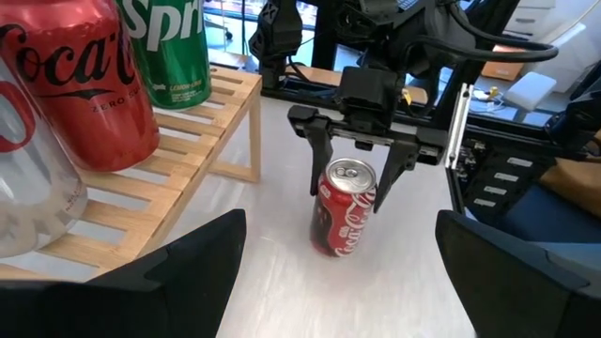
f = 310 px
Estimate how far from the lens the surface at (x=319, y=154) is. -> 351 millimeters
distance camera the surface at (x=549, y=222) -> 888 millimeters
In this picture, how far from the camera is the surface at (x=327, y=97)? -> 628 millimeters
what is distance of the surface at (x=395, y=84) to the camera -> 296 millimeters
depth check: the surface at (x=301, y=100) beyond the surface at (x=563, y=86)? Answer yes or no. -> No
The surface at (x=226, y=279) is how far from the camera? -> 91 millimeters
